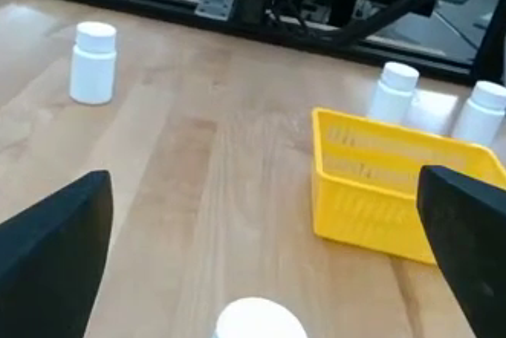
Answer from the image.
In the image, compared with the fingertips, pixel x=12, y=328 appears lower.
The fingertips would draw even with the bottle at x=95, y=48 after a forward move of 0.323 metres.
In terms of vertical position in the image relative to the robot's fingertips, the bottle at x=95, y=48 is further up.
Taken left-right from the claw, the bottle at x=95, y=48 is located 0.117 metres to the left.
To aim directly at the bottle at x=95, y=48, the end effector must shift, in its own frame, down.
